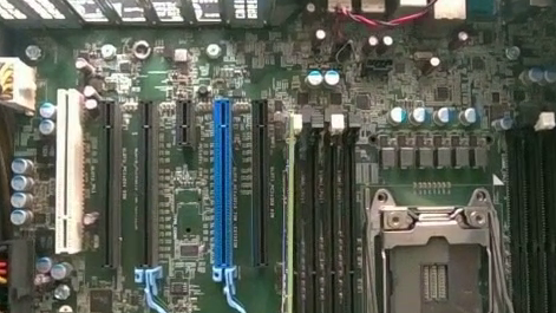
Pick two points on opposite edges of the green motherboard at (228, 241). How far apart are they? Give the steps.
Actual size ≈ 26.4 cm
Endpoints: (37, 247), (514, 233)
Apparent size = sqrt((514 - 37)^2 + (247 - 233)^2) = 477 px
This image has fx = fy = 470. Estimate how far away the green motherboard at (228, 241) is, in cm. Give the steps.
Depth = focal length * actual size / apparent size = 470 * 26.4 / 477 = 26.0 cm
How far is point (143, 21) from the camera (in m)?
0.255
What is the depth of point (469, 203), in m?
0.261
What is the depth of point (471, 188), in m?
0.262
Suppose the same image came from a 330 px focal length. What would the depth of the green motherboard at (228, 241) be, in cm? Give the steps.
Depth = focal length * actual size / apparent size = 330 * 26.4 / 477 = 18.3 cm
